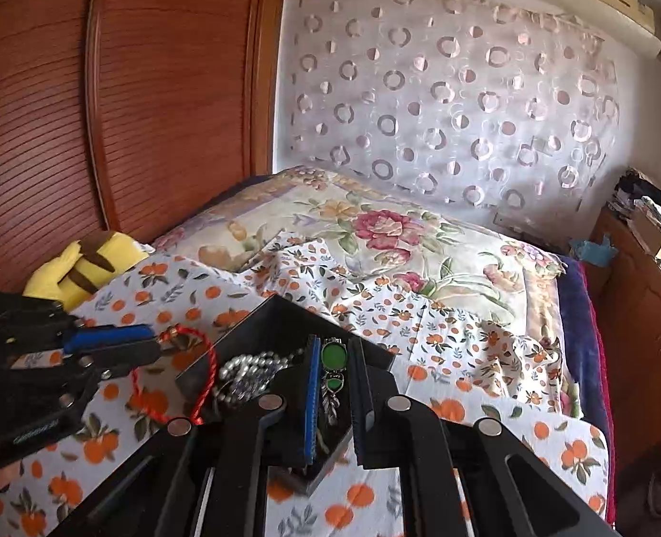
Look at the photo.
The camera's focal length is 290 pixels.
* **pixel (310, 196) depth value:** 3.9 feet.
* **depth of pixel (357, 177):** 6.8 feet.
* **nearer of pixel (467, 328) and pixel (433, 41):** Pixel (467, 328).
* **distance camera to pixel (391, 53):** 4.9 feet.
* **pixel (361, 147) z distance from camera:** 6.4 feet.
* **pixel (182, 152) distance from lens:** 3.0 feet.
* **range pixel (467, 328) to pixel (361, 147):** 5.3 feet.
